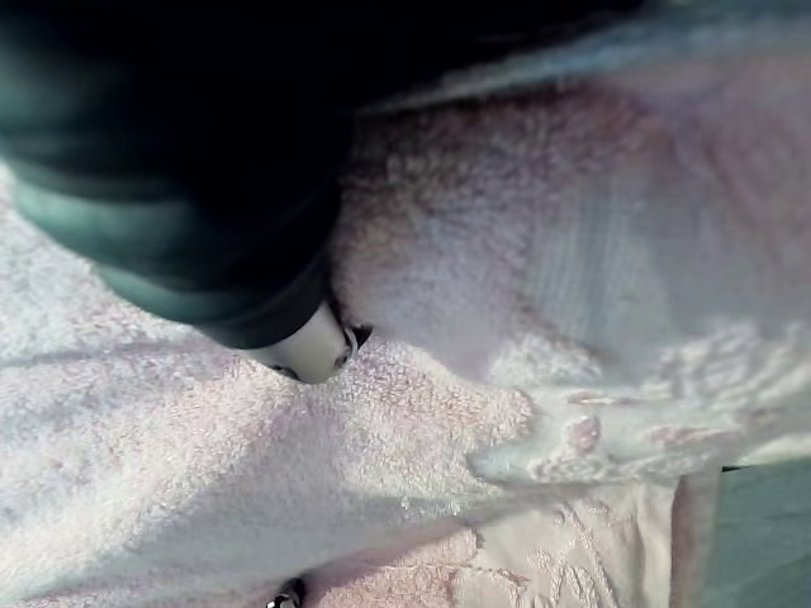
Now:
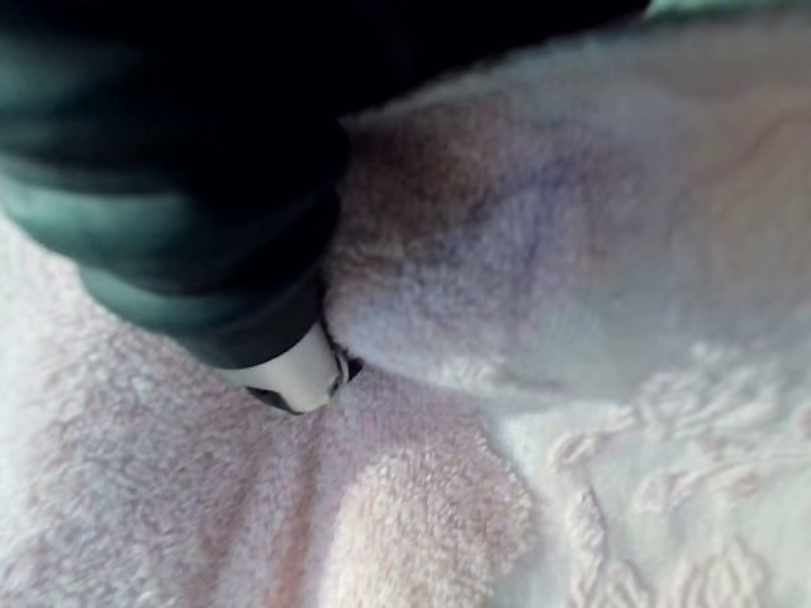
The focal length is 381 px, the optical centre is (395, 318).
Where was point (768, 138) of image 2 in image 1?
out of view
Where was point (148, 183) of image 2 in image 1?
on the gripper
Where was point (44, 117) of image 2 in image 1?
on the gripper
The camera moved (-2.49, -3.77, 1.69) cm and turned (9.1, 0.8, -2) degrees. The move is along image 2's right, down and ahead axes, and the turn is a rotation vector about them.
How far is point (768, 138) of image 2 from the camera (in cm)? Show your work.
In image 1: out of view, so can't triangulate
Depth ~ 7.4 cm
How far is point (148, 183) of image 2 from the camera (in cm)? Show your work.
In image 1: it moves with the camera, so can't triangulate
Depth ~ 4.7 cm
